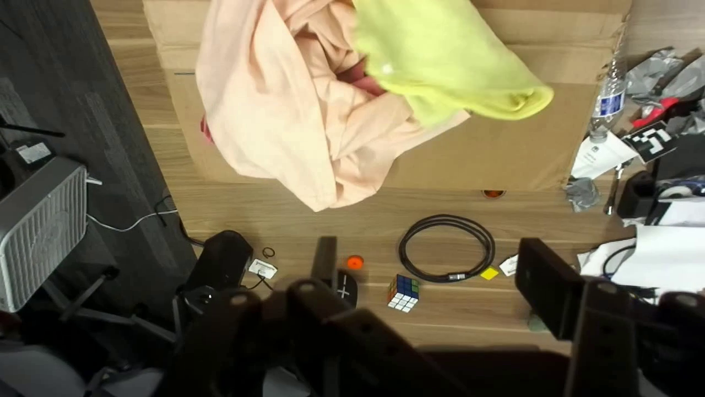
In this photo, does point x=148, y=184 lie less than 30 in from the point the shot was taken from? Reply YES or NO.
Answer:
NO
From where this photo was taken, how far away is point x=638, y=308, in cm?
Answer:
Along the camera's viewing axis, point x=638, y=308 is 12 cm out.
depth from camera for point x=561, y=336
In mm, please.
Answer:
The z-distance from the camera to point x=561, y=336 is 132 mm.
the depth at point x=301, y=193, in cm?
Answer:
The distance between the lens and point x=301, y=193 is 44 cm.
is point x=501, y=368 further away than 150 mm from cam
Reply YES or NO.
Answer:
NO
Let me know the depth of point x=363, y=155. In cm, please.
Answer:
The distance between the lens and point x=363, y=155 is 44 cm.
